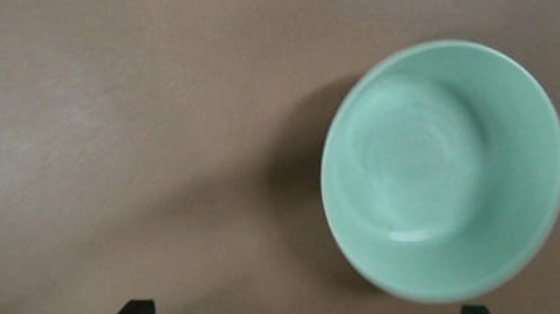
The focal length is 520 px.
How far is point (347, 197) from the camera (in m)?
0.270
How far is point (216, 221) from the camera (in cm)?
25.9
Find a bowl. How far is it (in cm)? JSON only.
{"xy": [442, 169], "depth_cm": 28.3}
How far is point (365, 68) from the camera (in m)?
0.268
